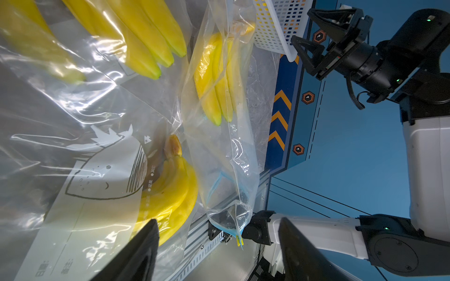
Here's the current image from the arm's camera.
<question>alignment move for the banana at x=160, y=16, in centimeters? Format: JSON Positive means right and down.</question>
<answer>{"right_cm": -7.7, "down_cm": -12.7}</answer>
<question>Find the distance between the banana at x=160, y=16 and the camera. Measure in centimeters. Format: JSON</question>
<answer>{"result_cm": 20.2}</answer>
